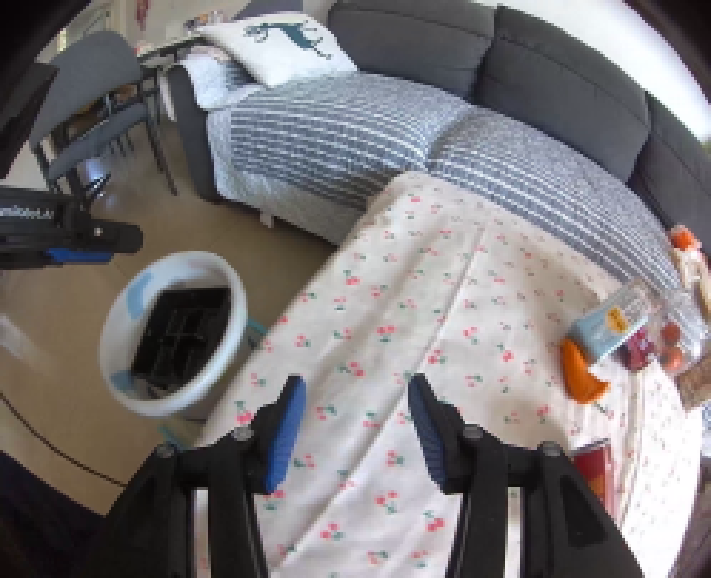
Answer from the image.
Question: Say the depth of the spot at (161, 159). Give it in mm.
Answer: 722 millimetres.

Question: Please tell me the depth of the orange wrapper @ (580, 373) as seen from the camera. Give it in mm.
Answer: 186 millimetres.

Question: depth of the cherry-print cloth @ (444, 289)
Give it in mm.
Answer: 244 millimetres.

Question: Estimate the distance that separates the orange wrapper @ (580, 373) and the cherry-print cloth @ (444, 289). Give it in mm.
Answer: 158 millimetres.

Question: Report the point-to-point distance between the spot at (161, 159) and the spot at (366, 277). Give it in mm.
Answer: 1045 millimetres.

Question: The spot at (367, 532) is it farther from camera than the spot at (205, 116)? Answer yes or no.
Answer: No.

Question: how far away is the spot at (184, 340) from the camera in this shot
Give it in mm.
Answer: 247 millimetres.

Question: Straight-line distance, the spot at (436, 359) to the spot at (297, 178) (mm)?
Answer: 459 millimetres.

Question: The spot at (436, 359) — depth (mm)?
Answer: 206 millimetres.

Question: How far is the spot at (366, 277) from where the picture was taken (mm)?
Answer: 253 millimetres.

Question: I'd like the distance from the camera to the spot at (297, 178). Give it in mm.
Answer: 496 millimetres.

